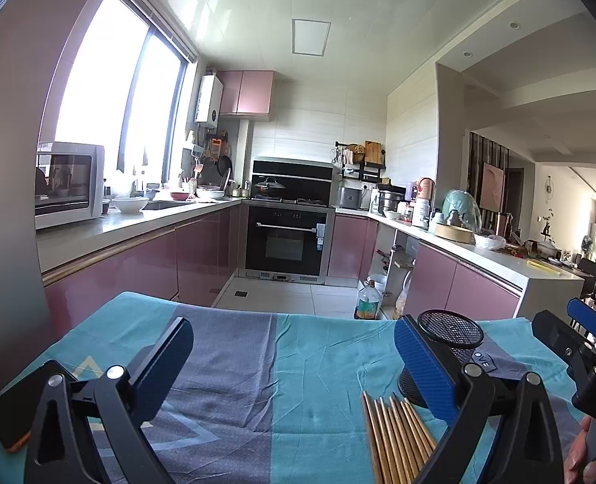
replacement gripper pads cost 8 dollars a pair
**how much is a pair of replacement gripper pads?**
A pair of replacement gripper pads costs 8 dollars.

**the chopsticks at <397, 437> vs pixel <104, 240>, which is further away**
pixel <104, 240>

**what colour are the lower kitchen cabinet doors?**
purple-pink

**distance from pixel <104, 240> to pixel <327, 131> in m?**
2.78 m

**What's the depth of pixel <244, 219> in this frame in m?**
2.48 m

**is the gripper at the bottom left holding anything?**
no, nothing

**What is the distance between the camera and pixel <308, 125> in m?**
2.78 m

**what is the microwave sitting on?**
The microwave is on the left countertop, near the window.

